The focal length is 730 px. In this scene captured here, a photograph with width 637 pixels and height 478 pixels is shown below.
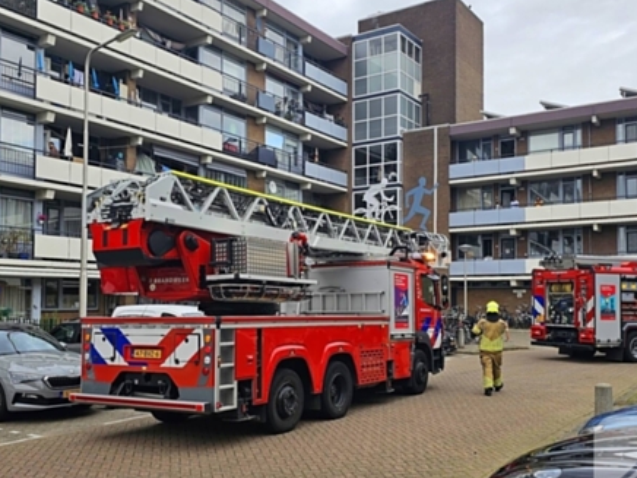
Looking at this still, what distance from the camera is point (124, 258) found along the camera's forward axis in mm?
9678

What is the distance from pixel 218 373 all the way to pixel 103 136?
21871 mm

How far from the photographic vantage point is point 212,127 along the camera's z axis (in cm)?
3291

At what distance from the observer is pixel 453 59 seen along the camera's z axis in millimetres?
44752

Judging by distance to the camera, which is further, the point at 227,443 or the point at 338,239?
the point at 338,239

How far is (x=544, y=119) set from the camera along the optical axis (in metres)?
39.9

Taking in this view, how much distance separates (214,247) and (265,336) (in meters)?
1.52

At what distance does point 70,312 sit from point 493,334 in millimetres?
17674

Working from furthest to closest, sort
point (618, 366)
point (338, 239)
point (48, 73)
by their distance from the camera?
1. point (48, 73)
2. point (618, 366)
3. point (338, 239)

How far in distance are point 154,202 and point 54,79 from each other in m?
18.6

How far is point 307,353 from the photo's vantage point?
409 inches

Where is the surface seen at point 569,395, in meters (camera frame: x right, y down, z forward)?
(4.70, 2.93, 13.68)

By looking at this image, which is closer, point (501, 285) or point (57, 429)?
point (57, 429)

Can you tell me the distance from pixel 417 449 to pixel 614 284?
14.4 metres

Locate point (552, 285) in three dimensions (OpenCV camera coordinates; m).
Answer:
(7.10, 1.41, 22.04)

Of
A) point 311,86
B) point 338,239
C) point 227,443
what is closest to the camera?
point 227,443

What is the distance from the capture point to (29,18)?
2442 centimetres

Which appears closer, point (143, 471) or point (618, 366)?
point (143, 471)

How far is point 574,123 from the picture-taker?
39.6m

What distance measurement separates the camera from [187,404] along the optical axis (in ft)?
29.0

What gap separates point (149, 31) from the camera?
31019 millimetres

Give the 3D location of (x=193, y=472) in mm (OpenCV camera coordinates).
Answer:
(-1320, 2468, 7656)

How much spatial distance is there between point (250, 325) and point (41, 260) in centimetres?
1722
